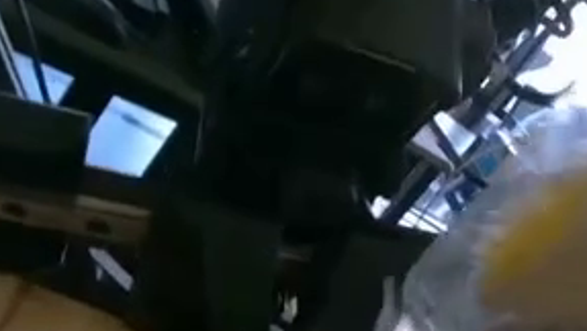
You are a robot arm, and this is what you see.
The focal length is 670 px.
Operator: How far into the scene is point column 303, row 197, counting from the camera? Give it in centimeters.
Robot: 20.1 centimeters
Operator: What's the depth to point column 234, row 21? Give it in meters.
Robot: 0.238 meters
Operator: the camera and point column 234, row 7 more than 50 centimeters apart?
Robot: No
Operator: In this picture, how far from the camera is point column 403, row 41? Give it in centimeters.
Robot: 17.8 centimeters
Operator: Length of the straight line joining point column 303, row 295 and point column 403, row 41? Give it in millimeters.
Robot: 77 millimeters
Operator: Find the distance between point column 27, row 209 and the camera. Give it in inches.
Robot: 7.6 inches
